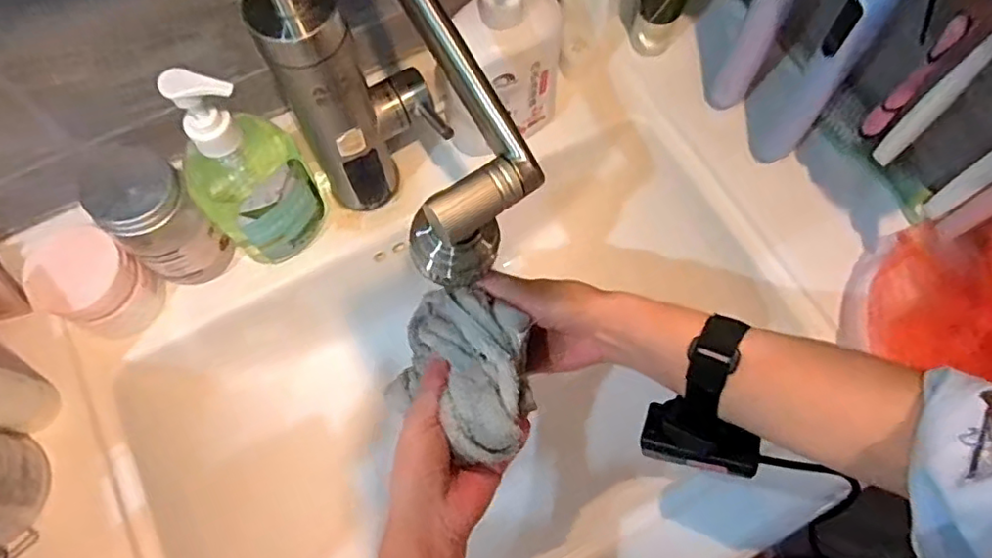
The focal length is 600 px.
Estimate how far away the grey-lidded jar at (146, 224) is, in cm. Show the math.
Edge pixels: (96, 156), (217, 277)
Physical size ≈ 12.9 cm
Size in pixels = sqrt((217 - 96)^2 + (277 - 156)^2) = 171 px
Depth = focal length * physical size / size in pixels = 600 * 12.9 / 171 = 45.3 cm
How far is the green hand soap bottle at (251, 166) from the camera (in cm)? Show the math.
Edge pixels: (157, 80), (315, 238)
Physical size ≈ 15.9 cm
Size in pixels = sqrt((315 - 157)^2 + (238 - 80)^2) = 223 px
Depth = focal length * physical size / size in pixels = 600 * 15.9 / 223 = 42.8 cm
